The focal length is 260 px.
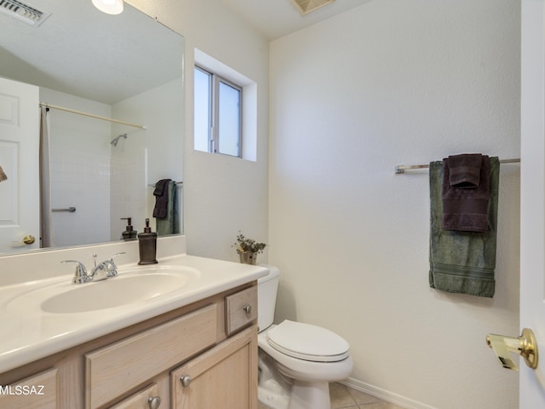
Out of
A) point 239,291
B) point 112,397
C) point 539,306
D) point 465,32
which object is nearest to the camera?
point 539,306

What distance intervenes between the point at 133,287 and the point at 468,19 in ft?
6.62

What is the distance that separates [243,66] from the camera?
1758 mm

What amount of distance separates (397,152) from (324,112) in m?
0.55

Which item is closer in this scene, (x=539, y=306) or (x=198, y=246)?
(x=539, y=306)

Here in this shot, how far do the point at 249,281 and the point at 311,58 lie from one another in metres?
1.60

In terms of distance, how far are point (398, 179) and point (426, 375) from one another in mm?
1094

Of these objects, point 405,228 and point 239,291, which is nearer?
point 239,291

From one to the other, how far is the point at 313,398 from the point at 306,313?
0.61m

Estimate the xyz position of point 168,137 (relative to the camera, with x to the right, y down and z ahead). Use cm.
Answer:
(-53, -34, 130)

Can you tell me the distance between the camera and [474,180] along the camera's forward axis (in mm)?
1252

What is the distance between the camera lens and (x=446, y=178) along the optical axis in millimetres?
1333

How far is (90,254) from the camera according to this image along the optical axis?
991 millimetres

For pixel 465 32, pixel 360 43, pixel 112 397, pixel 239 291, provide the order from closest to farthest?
pixel 112 397 < pixel 239 291 < pixel 465 32 < pixel 360 43

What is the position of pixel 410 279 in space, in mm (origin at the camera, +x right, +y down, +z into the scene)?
(780, 423, 1490)

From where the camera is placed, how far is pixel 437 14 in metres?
1.43

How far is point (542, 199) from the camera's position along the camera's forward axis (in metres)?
0.45

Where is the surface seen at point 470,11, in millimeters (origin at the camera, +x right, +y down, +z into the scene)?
(1014, -985, 1353)

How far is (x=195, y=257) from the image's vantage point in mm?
1257

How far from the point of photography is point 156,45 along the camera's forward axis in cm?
126

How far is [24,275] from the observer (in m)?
0.83

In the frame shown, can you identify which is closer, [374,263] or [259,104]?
[374,263]

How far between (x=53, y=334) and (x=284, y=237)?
153 centimetres
